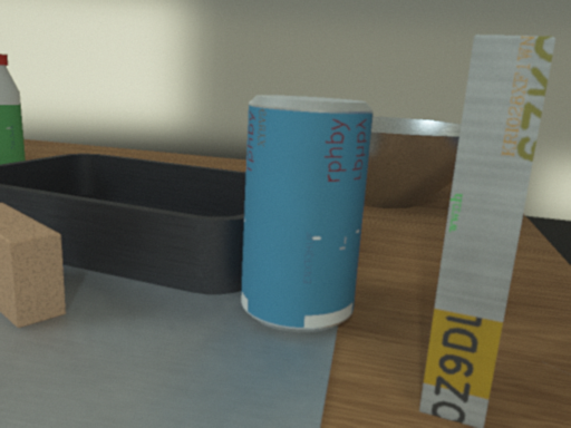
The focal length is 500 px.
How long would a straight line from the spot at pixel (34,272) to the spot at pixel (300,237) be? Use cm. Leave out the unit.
13.7

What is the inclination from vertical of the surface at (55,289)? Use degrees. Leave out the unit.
0

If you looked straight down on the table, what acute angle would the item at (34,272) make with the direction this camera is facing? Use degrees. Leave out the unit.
48

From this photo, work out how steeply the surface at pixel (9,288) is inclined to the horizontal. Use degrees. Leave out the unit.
90

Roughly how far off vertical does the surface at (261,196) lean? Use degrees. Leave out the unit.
0

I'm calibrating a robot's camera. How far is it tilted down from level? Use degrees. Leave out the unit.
15

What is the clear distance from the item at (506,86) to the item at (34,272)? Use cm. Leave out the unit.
19.0

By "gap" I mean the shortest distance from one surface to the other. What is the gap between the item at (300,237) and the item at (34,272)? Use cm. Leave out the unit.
9.6

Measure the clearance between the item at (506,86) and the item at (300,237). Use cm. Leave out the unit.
5.0

